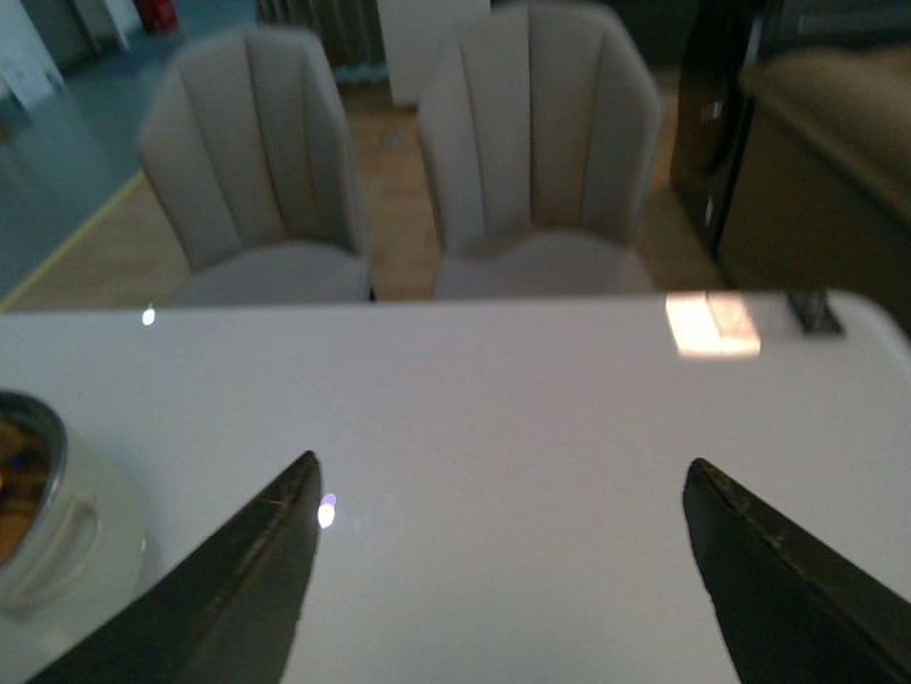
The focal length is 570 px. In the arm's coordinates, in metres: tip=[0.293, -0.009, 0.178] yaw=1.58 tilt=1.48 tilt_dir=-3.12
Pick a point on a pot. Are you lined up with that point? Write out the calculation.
Pot: at (43, 535)
Where the gripper would land, going straight down: below the picture
Gap right in the picture ≈ -0.289 m
Gap up in the picture ≈ 0.152 m
Picture right, in the arm's axes = (cos(yaw), sin(yaw)) = (cos(1.58), sin(1.58)) = (-0.009, 1.000)
Picture up, in the arm's axes = (-sin(yaw), cos(yaw)) = (-1.000, -0.009)
Move = gap right × picture right + gap up × picture up = -0.289 × (-0.009, 1.000) + 0.152 × (-1.000, -0.009) = (-0.149, -0.290) m
Target = tip + move = (0.293, -0.009) + (-0.149, -0.290) = (0.144, -0.299) m
Length of the move = √((-0.149)² + (-0.290)²) = 0.326 m
Lined up (within 0.02 m)? 0.326 ≥ 0.02, so no
